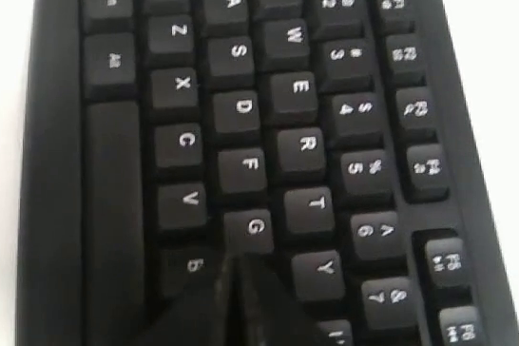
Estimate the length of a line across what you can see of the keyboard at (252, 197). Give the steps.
Actual span ≈ 14.5 cm
Endpoints: (22, 197), (486, 197)
Span in pixels = 486 - 22 = 464 px
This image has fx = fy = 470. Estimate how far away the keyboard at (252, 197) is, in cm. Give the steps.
Depth = focal length * actual span / span in pixels = 470 * 14.5 / 464 = 14.7 cm
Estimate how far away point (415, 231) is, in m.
0.145
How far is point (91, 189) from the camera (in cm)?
14.4
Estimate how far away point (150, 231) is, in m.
0.141
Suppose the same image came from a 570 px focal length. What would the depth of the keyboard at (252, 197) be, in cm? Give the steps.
Depth = focal length * actual span / span in pixels = 570 * 14.5 / 464 = 17.8 cm
